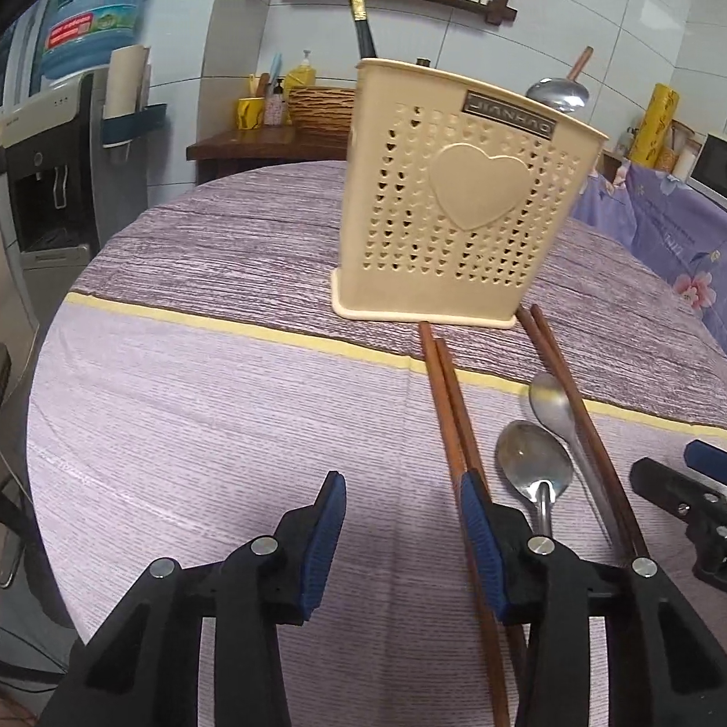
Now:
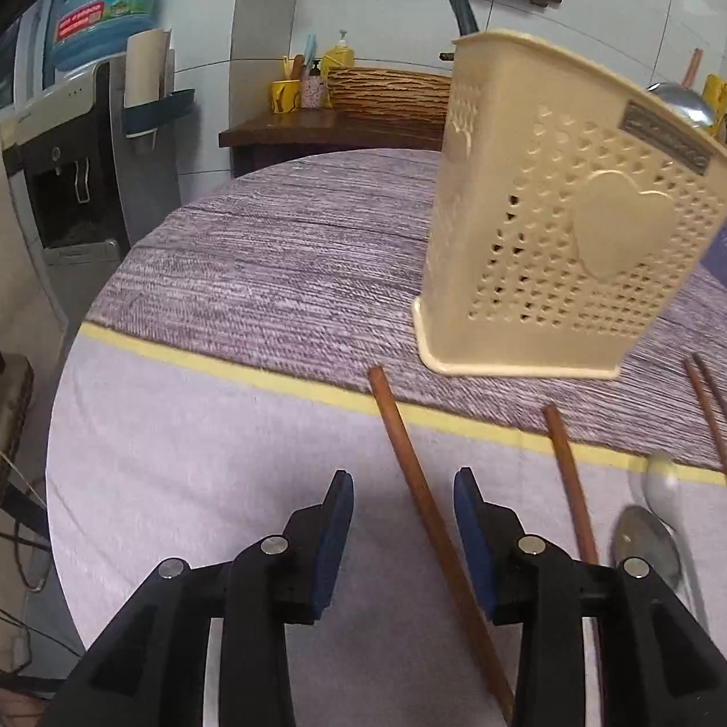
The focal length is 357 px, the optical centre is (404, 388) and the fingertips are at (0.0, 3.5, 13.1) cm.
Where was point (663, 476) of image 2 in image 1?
[552, 400]
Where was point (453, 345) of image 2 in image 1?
[355, 294]
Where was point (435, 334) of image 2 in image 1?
[342, 287]
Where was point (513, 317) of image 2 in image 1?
[401, 268]
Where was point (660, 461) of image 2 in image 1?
[547, 389]
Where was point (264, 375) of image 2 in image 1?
[210, 320]
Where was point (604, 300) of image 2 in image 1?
[480, 251]
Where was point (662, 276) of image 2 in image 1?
[531, 228]
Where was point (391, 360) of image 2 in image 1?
[309, 310]
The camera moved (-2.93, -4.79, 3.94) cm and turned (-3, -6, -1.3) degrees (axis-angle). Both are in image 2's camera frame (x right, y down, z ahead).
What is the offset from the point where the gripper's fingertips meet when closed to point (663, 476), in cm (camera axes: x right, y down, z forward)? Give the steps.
Match in image 1: (552, 400)
Lens distortion: too large to triangulate
Depth ≈ 14.7 cm
Right of the camera ≈ 13.7 cm
Down from the camera ≈ 4.6 cm
From the fingertips = (right, down, depth) - fingertips = (13.7, 4.6, 14.7) - (0.0, 3.5, 13.1) = (13.7, 1.1, 1.6) cm
Between the fingers? no
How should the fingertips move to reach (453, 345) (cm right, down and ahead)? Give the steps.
Match in image 1: (355, 294)
Lens distortion: small
With the camera's turn undone = (355, 294) rotated by (3, 6, 1.3) degrees = (395, 274)
Parallax in y = 274 - 345 = -71 px
Pixels from centre = 274 - 388 = -114 px
Depth = (focal length × move down - pixels from centre × move ahead) / parallax = (357 × (-4.79) - (-114) × 3.94) / (-71) = (-1710.03 - (-449.16)) / (-71) = -1260.87 / (-71) = 17.8 cm
Right of the camera = (x - centre x) × depth / focal length = (453 - 404) × 17.8 / 357 = 2.4 cm
Down from the camera = (y - centre y) × depth / focal length = (345 - 388) × 17.8 / 357 = -2.1 cm
From the fingertips = (right, down, depth) - fingertips = (2.4, -2.1, 17.8) - (0.0, 3.5, 13.1) = (2.4, -5.6, 4.7) cm
Between the fingers? no
